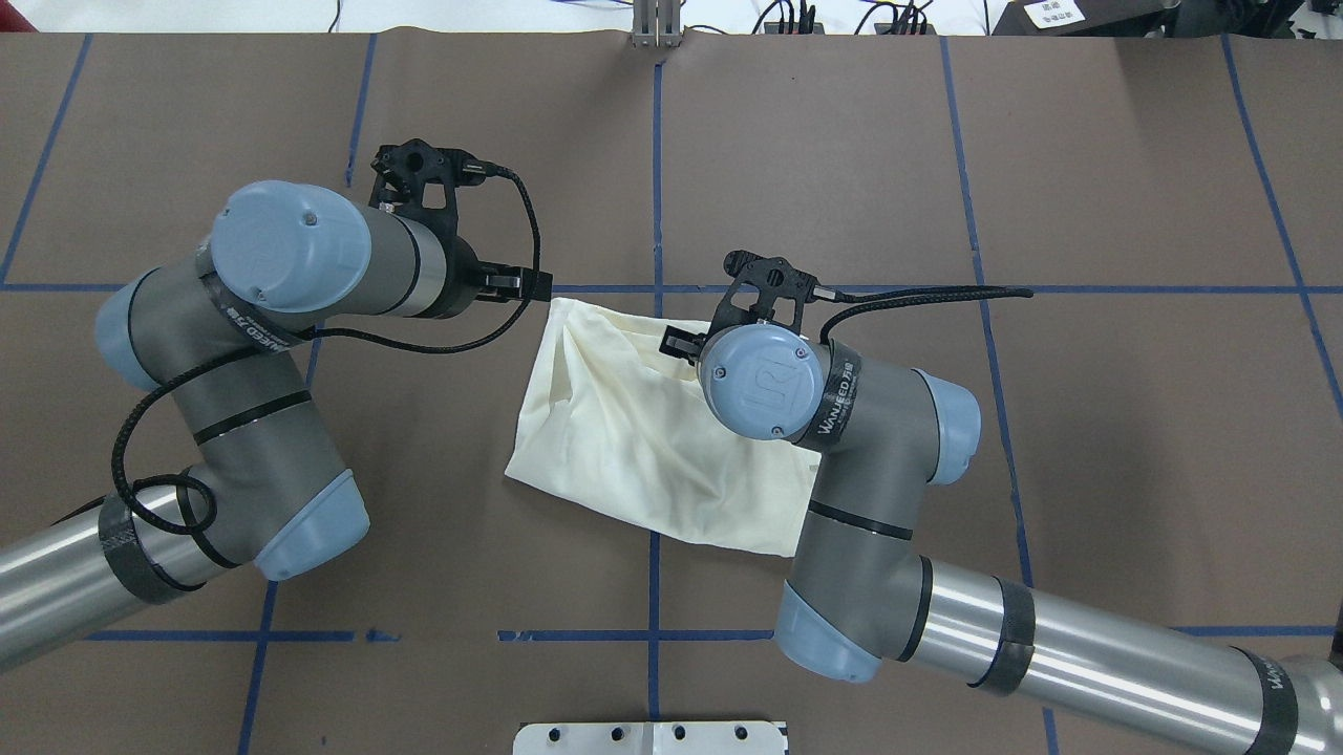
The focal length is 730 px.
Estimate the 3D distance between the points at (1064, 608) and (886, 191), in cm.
60.4
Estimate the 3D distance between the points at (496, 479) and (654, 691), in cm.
28.0
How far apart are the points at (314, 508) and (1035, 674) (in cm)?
48.1
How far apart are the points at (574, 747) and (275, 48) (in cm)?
99.1
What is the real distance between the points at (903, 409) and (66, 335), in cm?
94.8
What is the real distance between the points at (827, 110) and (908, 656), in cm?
74.2
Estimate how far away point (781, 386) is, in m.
0.481
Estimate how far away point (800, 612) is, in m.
0.507
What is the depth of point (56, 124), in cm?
97.4
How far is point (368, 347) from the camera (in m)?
0.858
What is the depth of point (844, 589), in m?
0.498
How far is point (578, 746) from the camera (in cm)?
70.8
